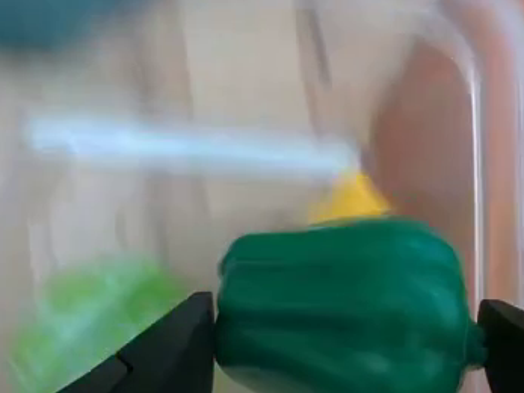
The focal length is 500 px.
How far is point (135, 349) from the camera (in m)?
0.079
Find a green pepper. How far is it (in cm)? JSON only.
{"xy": [349, 337], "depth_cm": 9.3}
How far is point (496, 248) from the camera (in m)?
0.131
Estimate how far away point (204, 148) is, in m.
0.175
